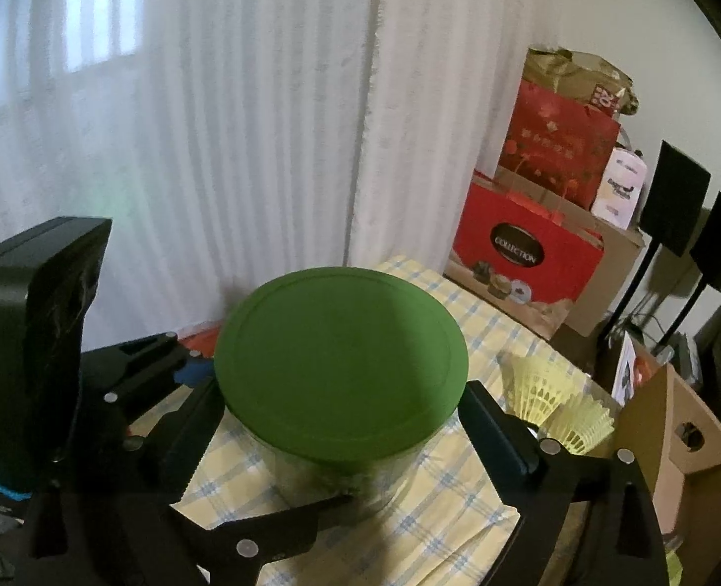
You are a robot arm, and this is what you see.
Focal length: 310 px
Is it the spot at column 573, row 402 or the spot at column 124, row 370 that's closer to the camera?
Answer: the spot at column 124, row 370
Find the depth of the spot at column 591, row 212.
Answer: That's 0.501 m.
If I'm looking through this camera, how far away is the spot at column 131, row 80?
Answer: Close to 0.197 m.
